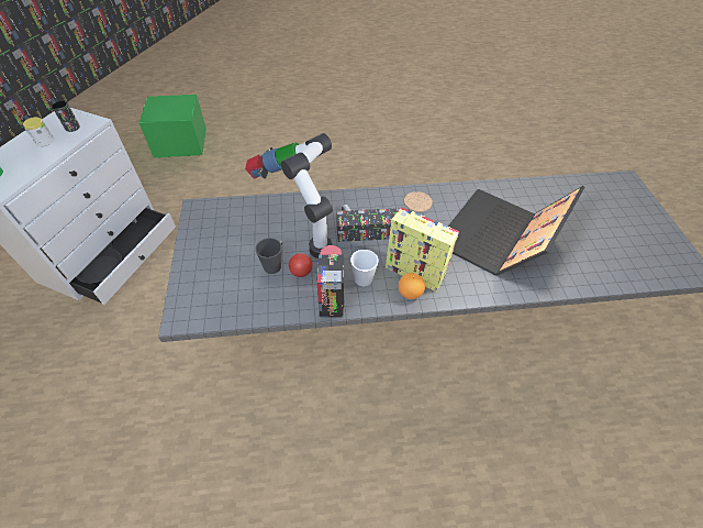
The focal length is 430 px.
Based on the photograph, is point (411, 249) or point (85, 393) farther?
point (85, 393)

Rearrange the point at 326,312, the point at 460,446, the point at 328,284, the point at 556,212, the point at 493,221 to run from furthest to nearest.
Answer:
the point at 460,446 → the point at 493,221 → the point at 556,212 → the point at 326,312 → the point at 328,284

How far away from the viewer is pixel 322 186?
9.245 ft

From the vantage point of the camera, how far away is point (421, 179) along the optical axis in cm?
287.5

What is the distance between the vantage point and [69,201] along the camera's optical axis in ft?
6.54

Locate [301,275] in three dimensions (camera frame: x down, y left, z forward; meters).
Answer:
(0.034, 0.146, 1.262)

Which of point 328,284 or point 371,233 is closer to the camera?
point 328,284

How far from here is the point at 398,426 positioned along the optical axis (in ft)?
6.16

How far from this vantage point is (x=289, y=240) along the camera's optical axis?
138.4cm

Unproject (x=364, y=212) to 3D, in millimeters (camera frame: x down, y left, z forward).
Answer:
(-161, -40, 1361)

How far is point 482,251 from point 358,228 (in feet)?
1.30

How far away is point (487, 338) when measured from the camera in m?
2.15

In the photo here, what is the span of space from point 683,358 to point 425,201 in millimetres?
1634

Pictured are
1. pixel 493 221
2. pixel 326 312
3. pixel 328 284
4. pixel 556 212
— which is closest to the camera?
pixel 328 284

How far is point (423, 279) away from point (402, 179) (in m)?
1.75

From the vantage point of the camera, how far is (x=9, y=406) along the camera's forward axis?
190.0 cm

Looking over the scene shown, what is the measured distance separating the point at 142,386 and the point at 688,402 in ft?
8.15

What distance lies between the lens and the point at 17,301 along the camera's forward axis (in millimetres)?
2232

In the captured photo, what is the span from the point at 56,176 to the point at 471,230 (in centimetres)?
177.3

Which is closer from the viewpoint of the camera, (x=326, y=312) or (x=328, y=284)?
(x=328, y=284)

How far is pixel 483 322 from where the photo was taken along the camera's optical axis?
2.21 m

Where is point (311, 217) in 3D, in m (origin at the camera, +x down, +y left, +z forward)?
(-0.131, 0.112, 1.210)

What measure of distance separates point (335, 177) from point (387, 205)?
4.755 ft
